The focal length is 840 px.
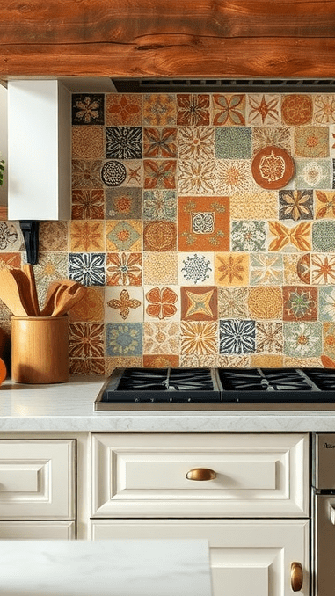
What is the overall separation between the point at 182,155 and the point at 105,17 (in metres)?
0.57

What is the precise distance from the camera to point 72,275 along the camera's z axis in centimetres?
276

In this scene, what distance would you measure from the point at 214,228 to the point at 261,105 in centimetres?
43

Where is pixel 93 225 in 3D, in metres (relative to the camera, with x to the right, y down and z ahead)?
(-0.24, -0.24, 2.74)

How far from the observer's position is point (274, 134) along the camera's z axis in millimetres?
2691

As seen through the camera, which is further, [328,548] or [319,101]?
[319,101]

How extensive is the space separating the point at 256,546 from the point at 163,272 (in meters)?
0.95

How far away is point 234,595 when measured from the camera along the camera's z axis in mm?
2141

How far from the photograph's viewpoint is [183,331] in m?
2.75

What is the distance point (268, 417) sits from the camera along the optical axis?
2.13 m

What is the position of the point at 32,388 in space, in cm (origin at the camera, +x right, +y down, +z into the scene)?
(-40, 27, 253)

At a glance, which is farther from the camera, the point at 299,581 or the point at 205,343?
the point at 205,343

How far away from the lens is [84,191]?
8.98ft

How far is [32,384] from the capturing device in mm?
2586

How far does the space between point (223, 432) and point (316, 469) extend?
0.81 ft

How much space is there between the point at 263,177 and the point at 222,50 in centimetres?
53

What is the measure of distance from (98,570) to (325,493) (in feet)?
3.68

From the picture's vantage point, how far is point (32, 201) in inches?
96.1

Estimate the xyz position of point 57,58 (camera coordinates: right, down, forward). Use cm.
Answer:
(-30, -66, 231)

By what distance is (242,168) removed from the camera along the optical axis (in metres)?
2.70

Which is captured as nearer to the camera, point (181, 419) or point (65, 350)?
point (181, 419)
